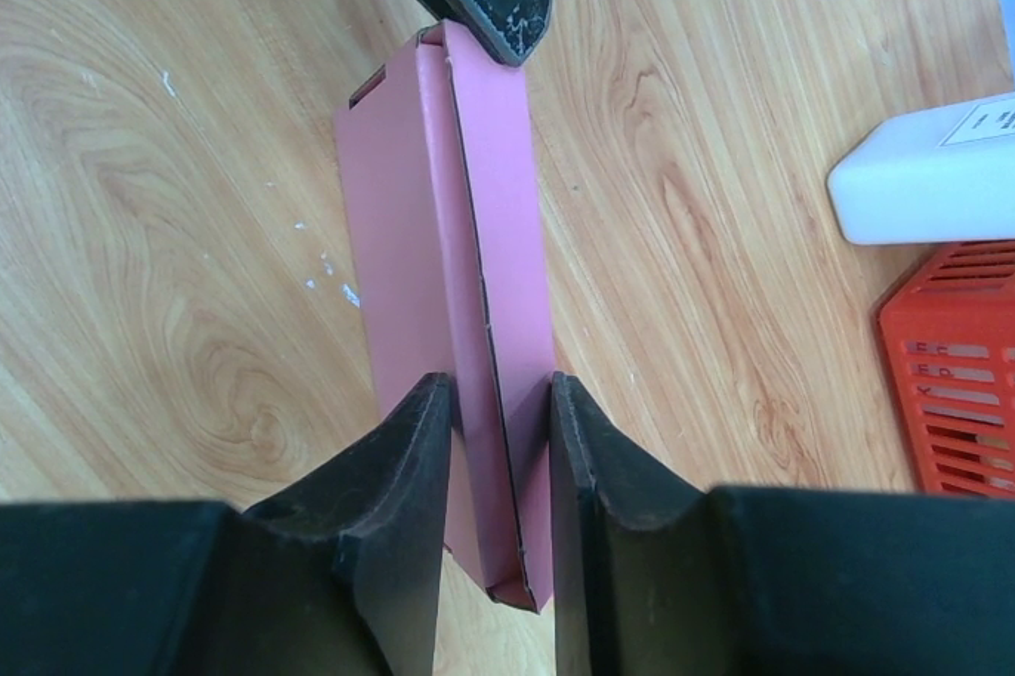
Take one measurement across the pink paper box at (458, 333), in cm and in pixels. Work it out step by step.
Real size ~ 12.2 cm
Edge pixels: (421, 34), (491, 596)
Size in pixels = sqrt((491 - 421)**2 + (596 - 34)**2) = 566 px
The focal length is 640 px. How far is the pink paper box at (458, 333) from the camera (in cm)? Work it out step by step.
Depth = focal length * real size / size in pixels = 640 * 12.2 / 566 = 13.8 cm
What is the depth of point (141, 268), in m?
0.174
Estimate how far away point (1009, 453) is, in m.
0.330
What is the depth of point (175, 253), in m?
0.178
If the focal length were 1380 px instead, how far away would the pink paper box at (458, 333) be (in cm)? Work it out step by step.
Depth = focal length * real size / size in pixels = 1380 * 12.2 / 566 = 29.7 cm
